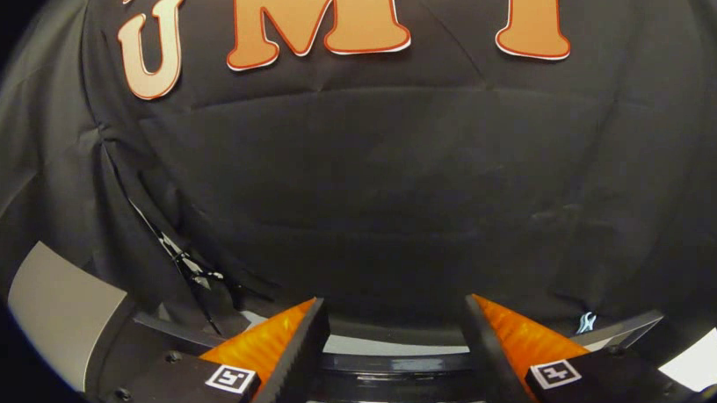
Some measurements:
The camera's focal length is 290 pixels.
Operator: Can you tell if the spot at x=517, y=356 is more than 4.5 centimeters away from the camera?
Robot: Yes.
